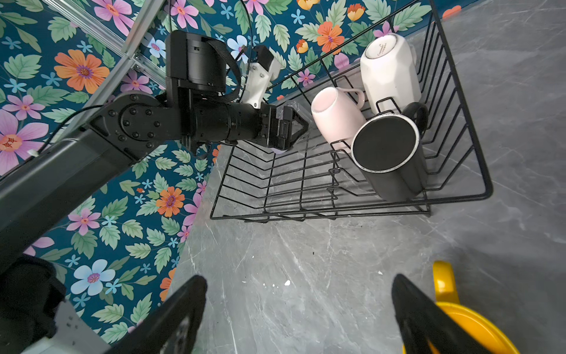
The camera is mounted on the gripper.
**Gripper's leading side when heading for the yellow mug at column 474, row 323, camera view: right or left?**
right

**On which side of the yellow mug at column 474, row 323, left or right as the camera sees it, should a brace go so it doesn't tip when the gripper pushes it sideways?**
right

